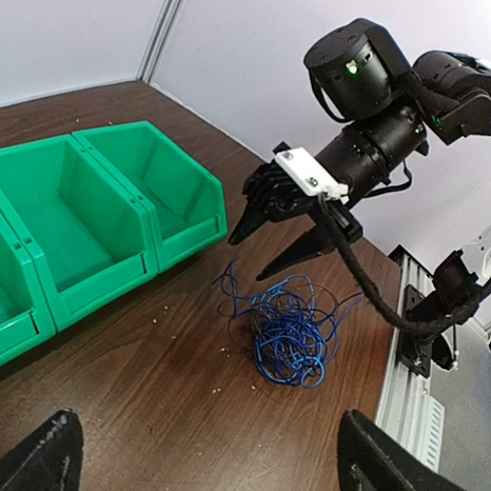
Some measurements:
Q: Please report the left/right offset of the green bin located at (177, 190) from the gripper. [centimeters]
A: Left by 4.1 cm.
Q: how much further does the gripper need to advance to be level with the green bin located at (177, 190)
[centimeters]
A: 37.5 cm.
